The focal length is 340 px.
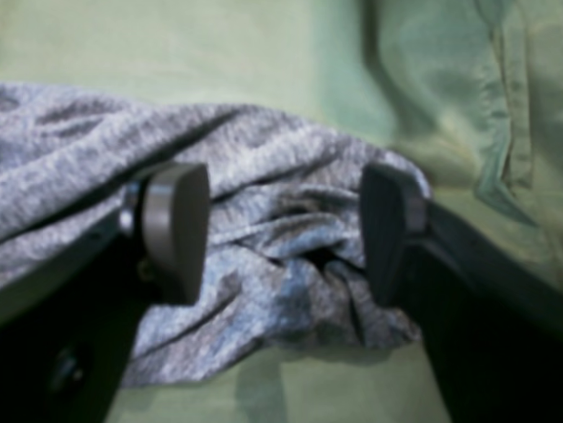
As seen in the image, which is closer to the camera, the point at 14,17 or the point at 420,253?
the point at 420,253

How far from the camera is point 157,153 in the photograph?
0.556 ft

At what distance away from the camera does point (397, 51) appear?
0.223m

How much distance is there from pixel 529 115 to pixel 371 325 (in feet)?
0.544

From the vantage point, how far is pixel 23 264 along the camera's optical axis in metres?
0.172

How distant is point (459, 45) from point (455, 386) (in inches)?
8.47

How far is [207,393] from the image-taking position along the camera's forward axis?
0.180 meters

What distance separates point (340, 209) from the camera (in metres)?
0.182

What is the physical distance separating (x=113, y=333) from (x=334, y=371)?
14.4 centimetres

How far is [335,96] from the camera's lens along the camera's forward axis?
0.706ft

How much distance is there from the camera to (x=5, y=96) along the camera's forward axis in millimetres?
191

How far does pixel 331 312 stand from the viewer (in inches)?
6.37

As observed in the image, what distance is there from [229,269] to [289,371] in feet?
0.220

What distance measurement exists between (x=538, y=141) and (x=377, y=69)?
0.363 feet

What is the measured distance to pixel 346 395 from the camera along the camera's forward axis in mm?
187

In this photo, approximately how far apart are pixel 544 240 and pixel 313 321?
0.146 m

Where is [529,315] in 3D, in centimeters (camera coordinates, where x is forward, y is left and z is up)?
(5.2, -3.8, -1.6)

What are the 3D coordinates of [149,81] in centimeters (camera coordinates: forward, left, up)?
(21.2, 8.3, 8.2)

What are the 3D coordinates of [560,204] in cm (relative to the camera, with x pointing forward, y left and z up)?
(20.6, -17.0, 0.5)

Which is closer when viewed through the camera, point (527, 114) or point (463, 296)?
point (463, 296)

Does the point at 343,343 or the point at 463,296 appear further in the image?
the point at 343,343
